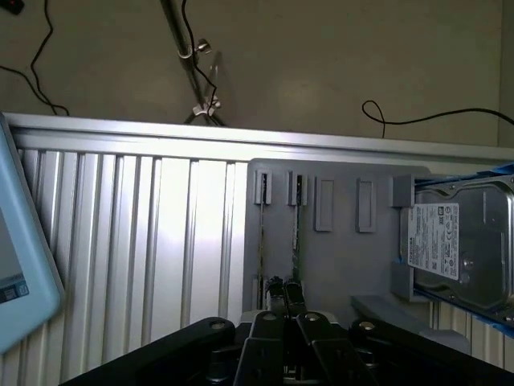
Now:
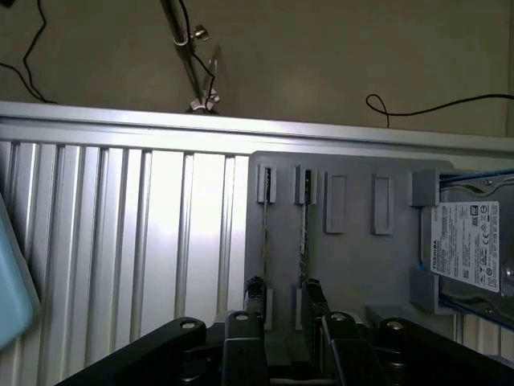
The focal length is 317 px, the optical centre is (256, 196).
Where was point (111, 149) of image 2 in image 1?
[125, 157]
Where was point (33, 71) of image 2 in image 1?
[40, 76]
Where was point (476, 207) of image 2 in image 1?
[442, 208]
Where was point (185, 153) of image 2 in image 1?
[191, 160]
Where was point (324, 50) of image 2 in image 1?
[321, 55]
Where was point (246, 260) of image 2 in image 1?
[245, 254]
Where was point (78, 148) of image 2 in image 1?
[96, 156]
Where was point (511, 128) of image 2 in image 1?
[502, 131]
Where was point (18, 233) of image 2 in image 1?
[45, 232]
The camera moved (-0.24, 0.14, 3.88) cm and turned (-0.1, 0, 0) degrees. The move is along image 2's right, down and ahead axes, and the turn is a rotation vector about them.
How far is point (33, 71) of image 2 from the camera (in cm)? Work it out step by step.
Match in image 1: (40, 76)
Lens distortion: small
Without the rotation = (40, 76) rotated by (0.1, 0, 0) degrees = (40, 75)
Parallax in x = 40 - 33 = 7 px, too small to triangulate
Depth by eye ≈ 112.2 cm
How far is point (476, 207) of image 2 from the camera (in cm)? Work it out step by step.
Match in image 1: (442, 208)
Lens distortion: small
Without the rotation = (442, 208) rotated by (0.1, 0, 0) degrees = (442, 207)
Parallax in x = 442 - 476 = -34 px
Pixels from centre = 442 - 256 = 186 px
Depth = (focal length * move right - pixels from centre * move ahead) / parallax = (317 * (-0.24) - 186 * 3.88) / (-34) = (-76.08 - 721.68) / (-34) = -797.76 / (-34) = 23.5 cm
